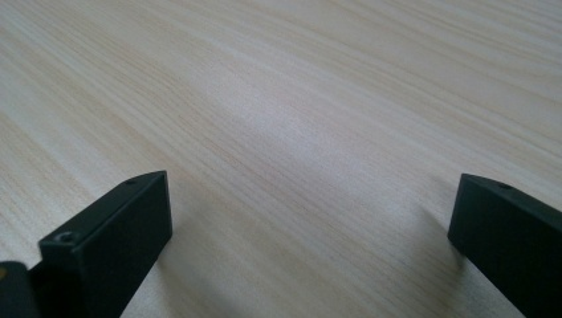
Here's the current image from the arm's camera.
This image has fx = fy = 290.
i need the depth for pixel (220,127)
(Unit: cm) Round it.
12 cm
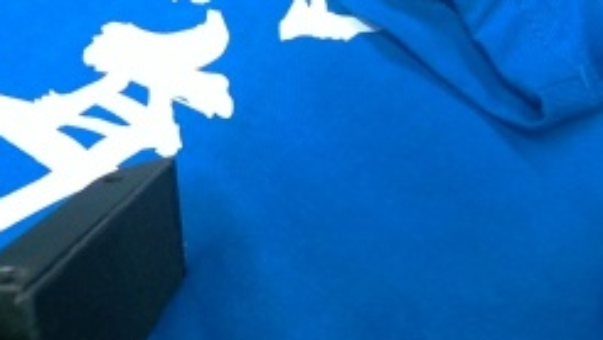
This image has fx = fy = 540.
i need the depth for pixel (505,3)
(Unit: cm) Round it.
10 cm
